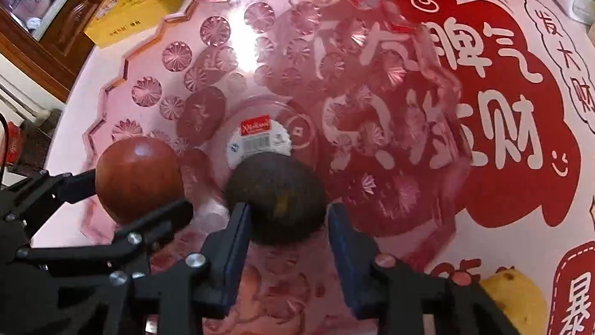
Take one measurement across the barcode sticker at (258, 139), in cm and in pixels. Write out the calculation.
Real span: about 5.2 cm
Edges: (227, 147), (287, 132)
Span in pixels = sqrt((287 - 227)^2 + (147 - 132)^2) = 62 px
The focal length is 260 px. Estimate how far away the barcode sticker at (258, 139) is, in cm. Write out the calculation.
Depth = focal length * real span / span in pixels = 260 * 5.2 / 62 = 21.8 cm
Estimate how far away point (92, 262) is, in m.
0.083
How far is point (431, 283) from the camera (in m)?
0.065
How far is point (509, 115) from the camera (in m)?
0.175
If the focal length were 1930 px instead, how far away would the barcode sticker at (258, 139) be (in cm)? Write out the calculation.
Depth = focal length * real span / span in pixels = 1930 * 5.2 / 62 = 161.9 cm
